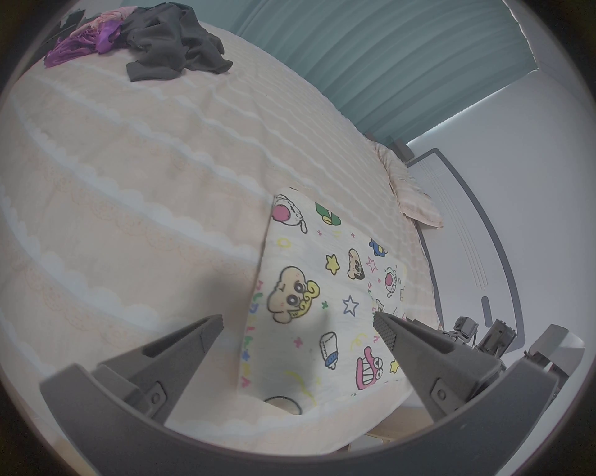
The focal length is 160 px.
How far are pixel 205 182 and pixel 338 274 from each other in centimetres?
16.8

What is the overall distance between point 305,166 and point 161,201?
9.10 inches

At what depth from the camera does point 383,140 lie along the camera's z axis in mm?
1370

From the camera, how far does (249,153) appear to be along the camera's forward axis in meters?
0.194

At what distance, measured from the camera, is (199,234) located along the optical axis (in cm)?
12.3

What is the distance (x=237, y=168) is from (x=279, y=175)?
6.4cm

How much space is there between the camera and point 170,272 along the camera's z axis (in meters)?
0.098

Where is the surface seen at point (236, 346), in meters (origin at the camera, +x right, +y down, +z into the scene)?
(-0.048, 0.086, 0.108)

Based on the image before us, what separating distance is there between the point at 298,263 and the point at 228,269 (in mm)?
62

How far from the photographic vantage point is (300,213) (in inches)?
7.10

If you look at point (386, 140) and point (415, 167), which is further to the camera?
point (386, 140)

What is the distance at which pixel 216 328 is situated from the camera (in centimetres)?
8.3

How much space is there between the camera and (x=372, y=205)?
0.439 m

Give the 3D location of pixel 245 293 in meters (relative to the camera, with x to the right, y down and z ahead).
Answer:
(-0.045, 0.048, 0.131)

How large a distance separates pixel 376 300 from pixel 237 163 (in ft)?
0.823

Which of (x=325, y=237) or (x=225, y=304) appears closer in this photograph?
(x=225, y=304)

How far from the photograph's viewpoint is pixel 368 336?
159mm

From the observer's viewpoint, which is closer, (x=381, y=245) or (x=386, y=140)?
(x=381, y=245)

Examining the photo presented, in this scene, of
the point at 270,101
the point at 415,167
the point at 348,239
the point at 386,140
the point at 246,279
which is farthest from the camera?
the point at 386,140

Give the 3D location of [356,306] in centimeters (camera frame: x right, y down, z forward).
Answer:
(6.6, 7.7, 16.7)

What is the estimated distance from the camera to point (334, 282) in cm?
16.2

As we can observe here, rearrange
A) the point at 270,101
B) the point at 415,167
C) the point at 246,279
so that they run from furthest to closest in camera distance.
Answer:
the point at 415,167 > the point at 270,101 > the point at 246,279

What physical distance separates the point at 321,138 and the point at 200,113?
0.320m
